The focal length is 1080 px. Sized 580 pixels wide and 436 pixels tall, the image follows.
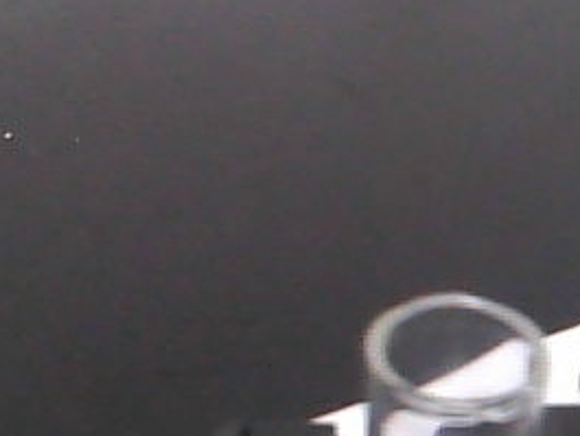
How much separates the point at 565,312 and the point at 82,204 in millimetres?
165

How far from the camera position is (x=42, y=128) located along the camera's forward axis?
1.371 feet

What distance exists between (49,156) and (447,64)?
172 millimetres

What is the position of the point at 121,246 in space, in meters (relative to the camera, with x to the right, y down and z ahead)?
(-0.053, 0.009, 0.355)

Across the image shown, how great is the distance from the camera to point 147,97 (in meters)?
0.438

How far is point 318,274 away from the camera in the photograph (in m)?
0.342

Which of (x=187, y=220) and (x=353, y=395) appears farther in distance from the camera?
(x=187, y=220)

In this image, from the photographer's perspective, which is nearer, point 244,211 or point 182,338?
point 182,338

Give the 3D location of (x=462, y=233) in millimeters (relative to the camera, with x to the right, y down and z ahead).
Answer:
(58, 5, 360)

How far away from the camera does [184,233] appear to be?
36.1 cm

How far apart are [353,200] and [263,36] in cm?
13.7

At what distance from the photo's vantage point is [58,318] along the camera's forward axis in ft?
1.068

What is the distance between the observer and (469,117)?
1.395 ft

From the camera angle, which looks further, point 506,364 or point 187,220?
point 187,220

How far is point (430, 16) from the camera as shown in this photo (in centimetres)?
50.4

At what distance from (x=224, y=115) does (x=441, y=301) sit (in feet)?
1.030

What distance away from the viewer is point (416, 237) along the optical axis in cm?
35.8
